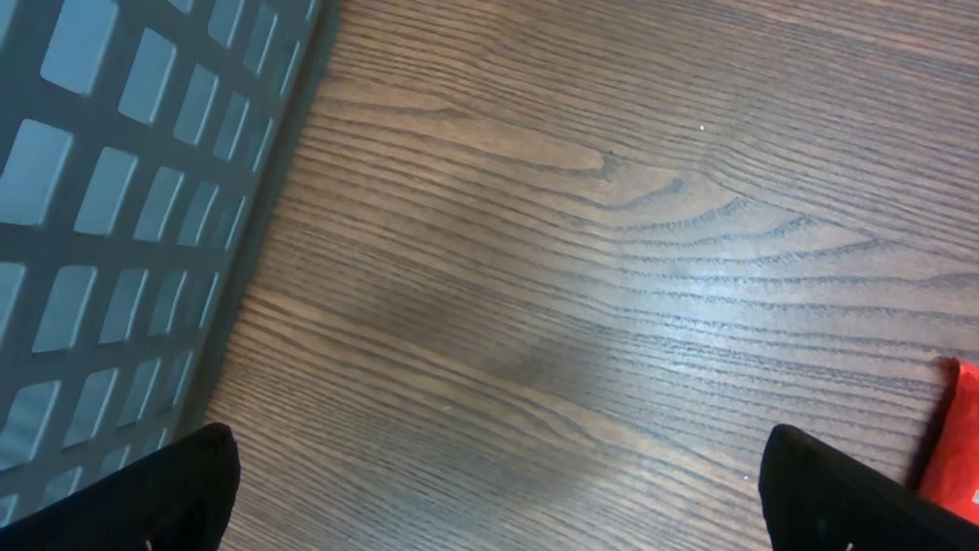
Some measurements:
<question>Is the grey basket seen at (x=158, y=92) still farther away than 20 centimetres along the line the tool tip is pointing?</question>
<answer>no</answer>
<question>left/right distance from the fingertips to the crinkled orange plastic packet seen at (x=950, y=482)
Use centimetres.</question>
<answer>19.5 right</answer>
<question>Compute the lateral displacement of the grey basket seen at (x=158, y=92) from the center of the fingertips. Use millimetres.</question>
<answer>99 left</answer>
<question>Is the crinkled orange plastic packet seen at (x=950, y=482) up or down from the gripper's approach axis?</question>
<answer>down</answer>
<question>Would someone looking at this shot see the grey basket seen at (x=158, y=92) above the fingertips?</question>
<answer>yes</answer>
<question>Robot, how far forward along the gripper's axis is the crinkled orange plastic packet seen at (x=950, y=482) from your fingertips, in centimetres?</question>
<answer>7.9</answer>
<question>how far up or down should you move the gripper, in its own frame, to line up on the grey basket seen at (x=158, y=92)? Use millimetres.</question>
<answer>57 up</answer>
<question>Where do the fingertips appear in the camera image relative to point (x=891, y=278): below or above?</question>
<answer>below</answer>
